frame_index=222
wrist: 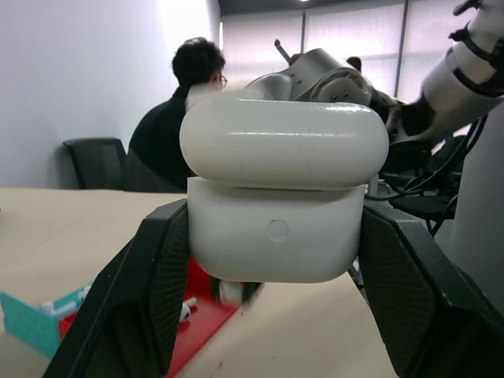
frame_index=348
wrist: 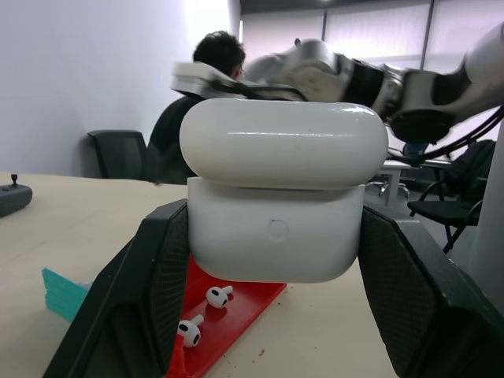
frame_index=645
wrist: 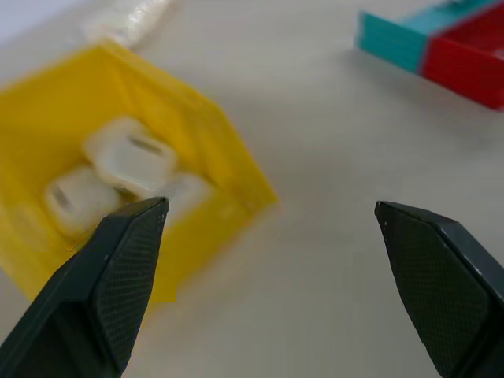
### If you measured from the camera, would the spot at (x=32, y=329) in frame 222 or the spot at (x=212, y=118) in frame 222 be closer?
spot at (x=212, y=118) in frame 222

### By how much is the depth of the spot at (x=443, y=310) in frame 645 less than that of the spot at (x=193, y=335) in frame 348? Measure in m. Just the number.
0.165

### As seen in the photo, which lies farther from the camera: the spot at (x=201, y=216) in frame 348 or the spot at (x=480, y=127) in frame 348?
spot at (x=480, y=127) in frame 348

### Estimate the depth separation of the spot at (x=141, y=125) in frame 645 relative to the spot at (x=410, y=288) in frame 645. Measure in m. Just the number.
0.174

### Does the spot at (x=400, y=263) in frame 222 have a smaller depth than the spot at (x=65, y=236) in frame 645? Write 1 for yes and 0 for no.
1

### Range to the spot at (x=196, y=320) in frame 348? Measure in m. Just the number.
0.254

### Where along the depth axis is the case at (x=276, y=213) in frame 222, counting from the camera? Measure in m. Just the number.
0.084

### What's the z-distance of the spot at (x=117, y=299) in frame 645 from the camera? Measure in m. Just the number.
0.064

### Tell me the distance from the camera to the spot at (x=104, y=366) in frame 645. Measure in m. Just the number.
0.064

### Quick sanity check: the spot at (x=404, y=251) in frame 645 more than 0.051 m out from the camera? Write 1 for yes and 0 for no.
1

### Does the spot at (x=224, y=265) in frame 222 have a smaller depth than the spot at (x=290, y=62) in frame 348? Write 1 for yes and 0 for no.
1

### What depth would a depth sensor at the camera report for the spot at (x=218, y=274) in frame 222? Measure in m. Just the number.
0.089

